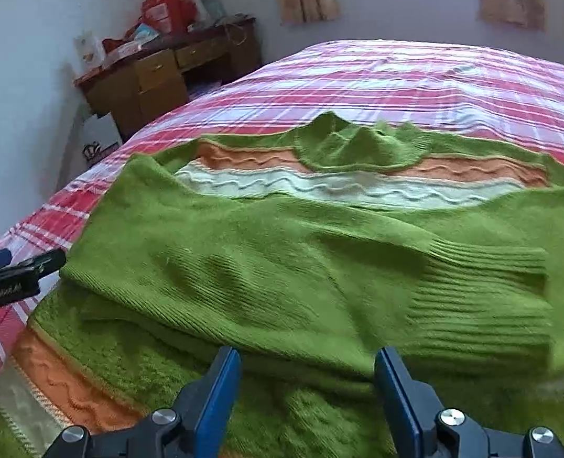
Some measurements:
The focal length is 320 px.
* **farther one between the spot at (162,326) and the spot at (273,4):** the spot at (273,4)
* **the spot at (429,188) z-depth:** 8.3 inches
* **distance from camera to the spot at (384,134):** 11.0 inches
